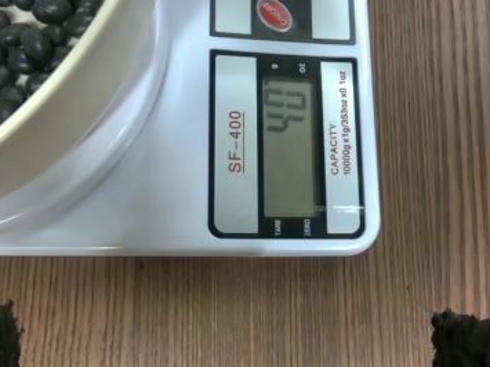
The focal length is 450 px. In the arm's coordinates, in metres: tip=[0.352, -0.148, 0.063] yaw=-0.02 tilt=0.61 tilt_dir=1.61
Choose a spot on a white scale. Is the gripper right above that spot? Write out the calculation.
White scale: pixel (222, 167)
Spot straight below the gripper: (241, 295)
Offset right in the picture ≈ -0.007 m
Offset up in the picture ≈ 0.046 m
Picture right, in the arm's axes = (cos(yaw), sin(yaw)) = (cos(-0.02), sin(-0.02)) = (1.000, -0.020)
Picture up, in the arm's axes = (-sin(yaw), cos(yaw)) = (0.020, 1.000)
Move = offset right × picture right + offset up × picture up = -0.007 × (1.000, -0.020) + 0.046 × (0.020, 1.000) = (-0.006, 0.046) m
Goal = tip + move = (0.352, -0.148) + (-0.006, 0.046) = (0.346, -0.102) m
Length of the move = √((-0.006)² + 0.046²) = 0.046 m
Lined up (within 0.02 m)? 0.046 ≥ 0.02, so no
